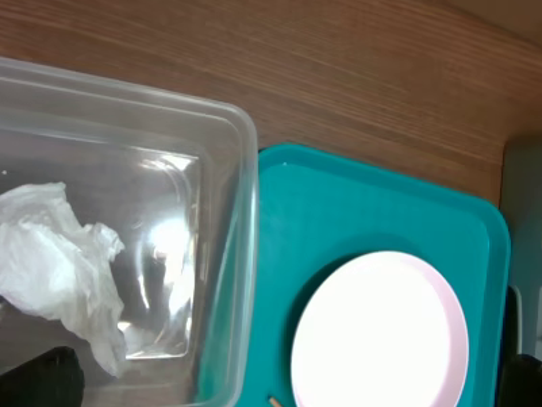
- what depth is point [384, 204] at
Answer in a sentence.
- It's about 0.418 m away.
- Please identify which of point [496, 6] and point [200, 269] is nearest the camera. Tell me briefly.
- Should be point [200, 269].
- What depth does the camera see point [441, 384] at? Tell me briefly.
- About 0.415 m.
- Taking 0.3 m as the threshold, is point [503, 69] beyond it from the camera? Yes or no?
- Yes
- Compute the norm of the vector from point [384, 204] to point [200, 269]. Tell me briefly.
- roughly 0.185 m
